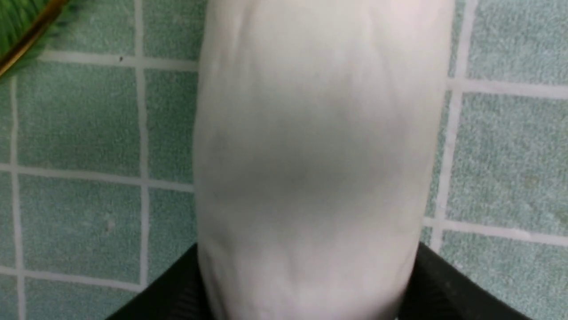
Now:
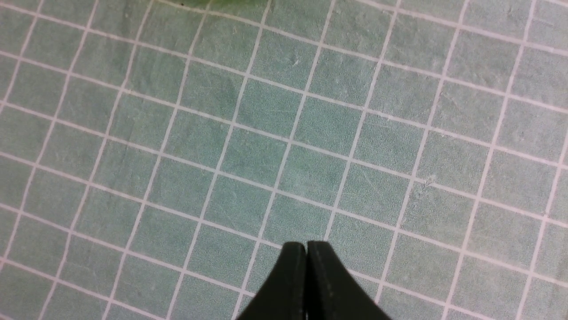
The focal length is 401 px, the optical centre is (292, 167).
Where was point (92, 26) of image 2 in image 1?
out of view
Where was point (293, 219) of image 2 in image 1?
out of view
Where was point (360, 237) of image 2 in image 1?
out of view
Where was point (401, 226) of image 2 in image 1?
out of view
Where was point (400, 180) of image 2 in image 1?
out of view
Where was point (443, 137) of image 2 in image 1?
out of view
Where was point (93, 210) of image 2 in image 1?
out of view
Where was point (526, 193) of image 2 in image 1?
out of view
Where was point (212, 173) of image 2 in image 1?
out of view
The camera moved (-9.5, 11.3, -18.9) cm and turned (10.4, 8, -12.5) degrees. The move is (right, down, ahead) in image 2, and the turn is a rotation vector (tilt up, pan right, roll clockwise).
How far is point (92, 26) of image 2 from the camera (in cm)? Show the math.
In image 1: out of view, so can't triangulate
Depth by eye: about 33.6 cm
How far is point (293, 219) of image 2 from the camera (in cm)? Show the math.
In image 1: out of view, so can't triangulate
Depth by eye: about 30.8 cm
